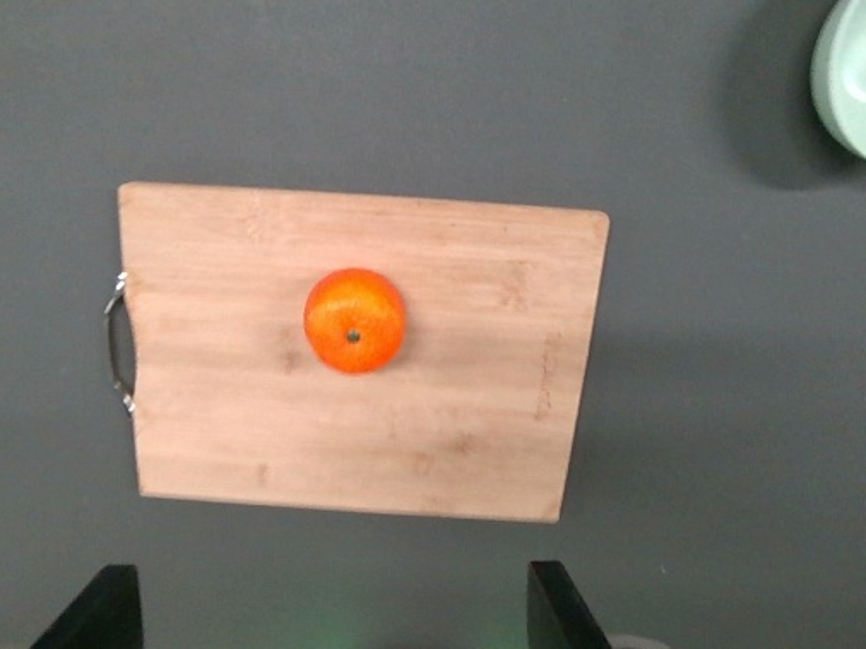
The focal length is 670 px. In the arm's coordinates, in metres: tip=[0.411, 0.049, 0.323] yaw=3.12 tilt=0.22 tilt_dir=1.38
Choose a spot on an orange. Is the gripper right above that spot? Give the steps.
Orange: at (356, 317)
Spot straight below the gripper: (376, 327)
Gap right in the picture ~ -0.012 m
Gap up in the picture ~ 0.007 m
Picture right, in the arm's axes = (cos(yaw), sin(yaw)) = (cos(3.12), sin(3.12)) = (-1.000, 0.022)
Picture up, in the arm's axes = (-sin(yaw), cos(yaw)) = (-0.022, -1.000)
Move = gap right * picture right + gap up * picture up = -0.012 * (-1.000, 0.022) + 0.007 * (-0.022, -1.000) = (0.012, -0.007) m
Goal = tip + move = (0.411, 0.049) + (0.012, -0.007) = (0.423, 0.042) m
Distance to move = sqrt(0.012**2 + (-0.007)**2) = 0.014 m
Lined up (within 0.02 m)? 0.014 < 0.02, so yes
